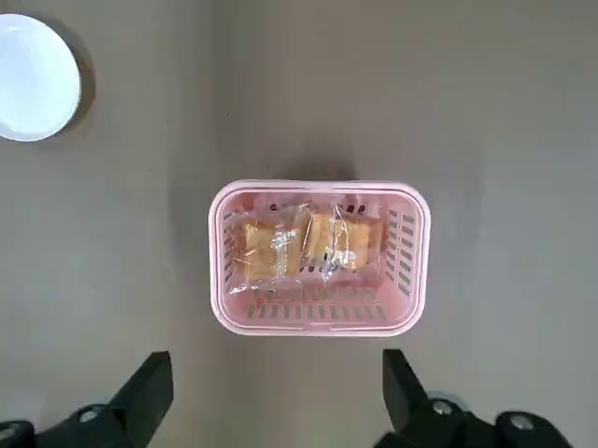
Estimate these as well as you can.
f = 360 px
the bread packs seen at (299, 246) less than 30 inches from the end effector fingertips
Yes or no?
Yes.
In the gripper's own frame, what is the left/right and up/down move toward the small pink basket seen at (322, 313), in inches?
The gripper should go 1.6 inches right and 4.4 inches down.
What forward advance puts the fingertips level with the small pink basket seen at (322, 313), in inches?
Close to 13.8 inches.
